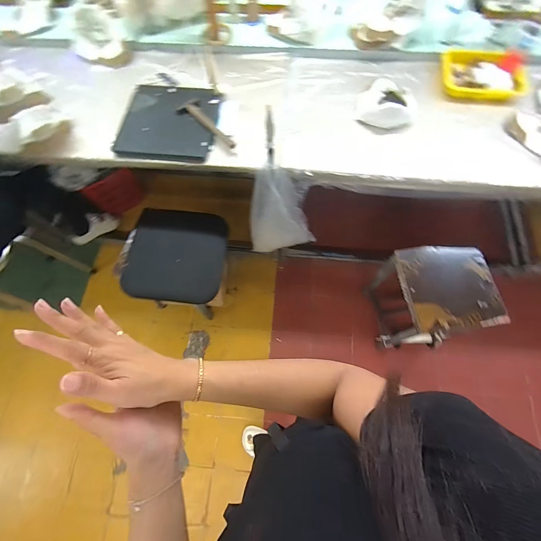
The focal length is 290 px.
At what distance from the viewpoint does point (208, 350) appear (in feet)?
4.646

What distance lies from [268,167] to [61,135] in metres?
0.682

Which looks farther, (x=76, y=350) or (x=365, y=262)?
(x=365, y=262)

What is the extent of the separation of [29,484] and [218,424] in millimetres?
814

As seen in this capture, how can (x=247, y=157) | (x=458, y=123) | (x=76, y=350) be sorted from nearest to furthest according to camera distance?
(x=76, y=350)
(x=247, y=157)
(x=458, y=123)

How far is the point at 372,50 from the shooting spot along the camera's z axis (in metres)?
1.031

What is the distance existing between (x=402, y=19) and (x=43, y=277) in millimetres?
1967

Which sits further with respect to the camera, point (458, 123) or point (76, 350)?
point (458, 123)

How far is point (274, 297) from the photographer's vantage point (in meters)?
1.522

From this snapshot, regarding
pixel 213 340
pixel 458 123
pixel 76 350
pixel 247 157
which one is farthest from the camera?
pixel 213 340

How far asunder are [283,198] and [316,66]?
21.79 inches

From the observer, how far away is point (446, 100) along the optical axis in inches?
40.26

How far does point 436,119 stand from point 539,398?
128.3cm

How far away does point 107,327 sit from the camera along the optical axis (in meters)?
0.356

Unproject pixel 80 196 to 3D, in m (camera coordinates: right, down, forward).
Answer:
(-0.946, -0.370, 1.456)

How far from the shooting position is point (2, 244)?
1067 mm

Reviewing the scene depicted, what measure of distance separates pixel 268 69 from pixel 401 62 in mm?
484

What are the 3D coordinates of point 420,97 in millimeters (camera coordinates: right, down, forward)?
(539, -620, 1052)

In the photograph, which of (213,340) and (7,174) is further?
(213,340)

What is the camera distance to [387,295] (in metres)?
1.253

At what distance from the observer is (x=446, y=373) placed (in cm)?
131.5

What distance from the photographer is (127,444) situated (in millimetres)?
282

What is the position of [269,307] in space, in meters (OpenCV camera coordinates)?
(-0.007, 0.191, 1.511)
